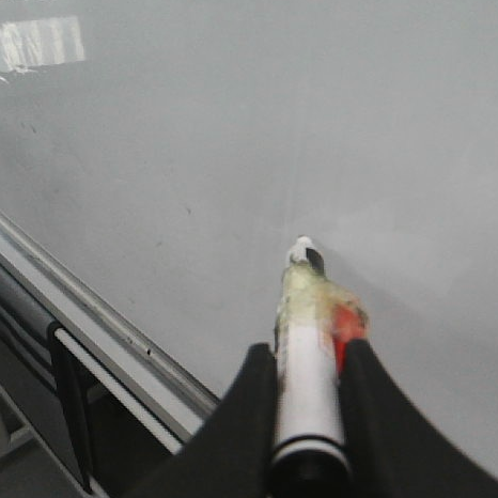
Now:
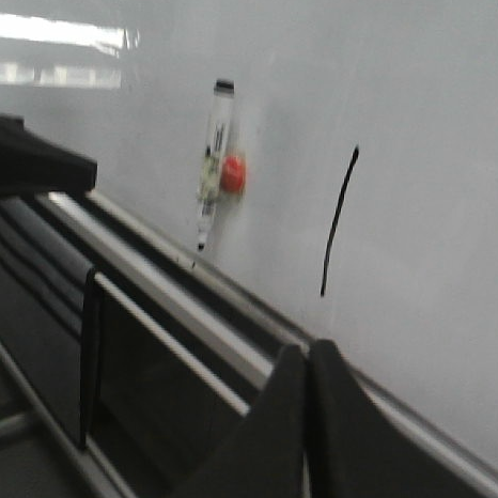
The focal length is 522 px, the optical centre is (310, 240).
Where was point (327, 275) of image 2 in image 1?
hidden
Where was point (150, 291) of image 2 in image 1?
[111, 366]
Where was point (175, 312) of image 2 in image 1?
[141, 395]
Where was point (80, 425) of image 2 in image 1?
[80, 470]
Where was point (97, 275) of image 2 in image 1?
[58, 331]
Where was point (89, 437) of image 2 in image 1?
[92, 480]
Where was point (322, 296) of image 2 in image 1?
hidden
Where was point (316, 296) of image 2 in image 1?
hidden
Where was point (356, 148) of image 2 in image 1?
hidden
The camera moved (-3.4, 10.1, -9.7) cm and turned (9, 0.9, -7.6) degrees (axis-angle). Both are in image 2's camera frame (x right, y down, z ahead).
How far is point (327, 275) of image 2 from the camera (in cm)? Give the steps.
In image 1: hidden, so can't triangulate
Estimated depth ≈ 35.6 cm
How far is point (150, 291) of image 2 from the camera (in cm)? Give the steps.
In image 1: (111, 366)
Lens distortion: small
Without the rotation = (111, 366) rotated by (-9, -0.9, 7.6) degrees = (70, 428)
Parallax in y = 428 - 291 = 137 px
Pixels from centre = 428 - 240 = 188 px
Depth = (focal length · move down - pixels from centre · move ahead) / parallax = (522 · 10.1 - 188 · (-9.7)) / 137 = (5272.2 - (-1823.6)) / 137 = 7095.8 / 137 = 51.8 cm
